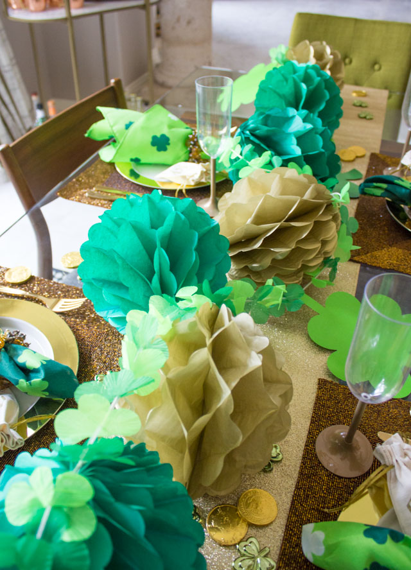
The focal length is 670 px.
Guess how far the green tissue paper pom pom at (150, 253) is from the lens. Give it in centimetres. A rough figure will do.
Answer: 84 cm
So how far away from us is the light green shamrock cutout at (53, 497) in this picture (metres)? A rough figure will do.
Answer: 0.58 m
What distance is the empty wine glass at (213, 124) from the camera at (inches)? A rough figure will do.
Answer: 44 in
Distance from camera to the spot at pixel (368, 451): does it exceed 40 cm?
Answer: yes
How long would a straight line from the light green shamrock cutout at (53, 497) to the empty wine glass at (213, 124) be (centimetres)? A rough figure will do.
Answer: 71 cm
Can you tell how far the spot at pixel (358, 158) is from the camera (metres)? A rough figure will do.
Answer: 1.43 m
